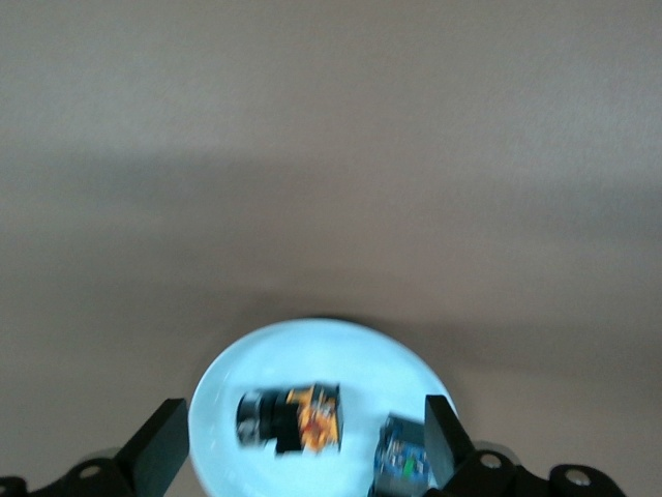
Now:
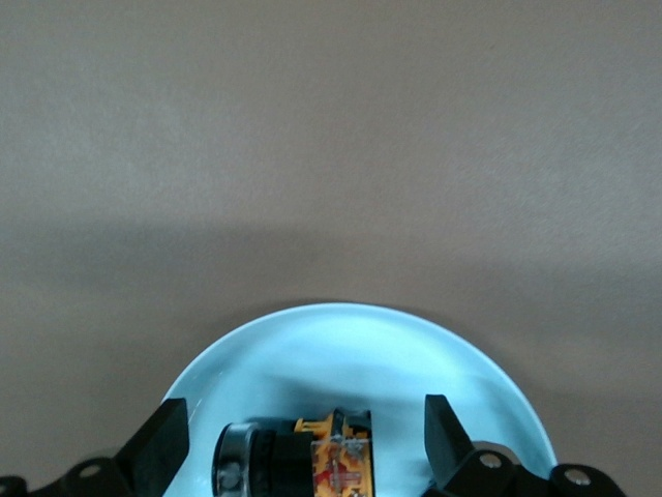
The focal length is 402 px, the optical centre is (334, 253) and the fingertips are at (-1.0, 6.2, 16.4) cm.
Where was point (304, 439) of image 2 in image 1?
[293, 405]
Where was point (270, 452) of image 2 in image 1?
[272, 413]
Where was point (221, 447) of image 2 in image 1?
[241, 409]
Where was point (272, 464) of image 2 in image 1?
[273, 420]
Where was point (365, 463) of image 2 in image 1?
[332, 420]
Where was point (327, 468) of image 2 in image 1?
[308, 423]
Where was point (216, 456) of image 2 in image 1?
[238, 414]
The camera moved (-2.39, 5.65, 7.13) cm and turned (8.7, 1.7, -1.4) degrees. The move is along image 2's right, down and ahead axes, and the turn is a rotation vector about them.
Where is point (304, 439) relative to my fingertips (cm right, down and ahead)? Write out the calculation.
In image 1: (293, 405)
Lens distortion: small
With the camera's turn undone = (293, 405) rotated by (-8.7, -1.7, 1.4) degrees = (273, 479)
Disparity in y = 479 - 439 = 40 px
Pixels from centre = 479 - 253 = 226 px
Depth = (focal length * move down - pixels from centre * move ahead) / disparity = (402 * 5.65 - 226 * 7.13) / 40 = (2271.3 - 1611.38) / 40 = 659.92 / 40 = 16.5 cm
Right of the camera = (x - centre x) * depth / focal length = (304 - 334) * 16.5 / 402 = -1.2 cm
Down from the camera = (y - centre y) * depth / focal length = (439 - 253) * 16.5 / 402 = 7.6 cm
From the fingertips = (right, down, depth) - fingertips = (-1.2, 7.6, 16.5) - (-1.0, 6.2, 16.4) = (-0.2, 1.4, 0.1) cm
Is that point where the fingertips would close? maybe
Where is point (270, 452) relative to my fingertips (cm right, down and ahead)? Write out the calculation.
In image 1: (272, 413)
Lens distortion: small
With the camera's turn undone = (272, 413) rotated by (-8.7, -1.7, 1.4) degrees = (249, 488)
Disparity in y = 488 - 452 = 36 px
Pixels from centre = 488 - 253 = 235 px
Depth = (focal length * move down - pixels from centre * move ahead) / disparity = (402 * 5.65 - 235 * 7.13) / 36 = (2271.3 - 1675.55) / 36 = 595.75 / 36 = 16.5 cm
Right of the camera = (x - centre x) * depth / focal length = (270 - 334) * 16.5 / 402 = -2.6 cm
Down from the camera = (y - centre y) * depth / focal length = (452 - 253) * 16.5 / 402 = 8.2 cm
From the fingertips = (right, down, depth) - fingertips = (-2.6, 8.2, 16.5) - (-1.0, 6.2, 16.4) = (-1.6, 2.0, 0.1) cm
Is that point where the fingertips would close? no
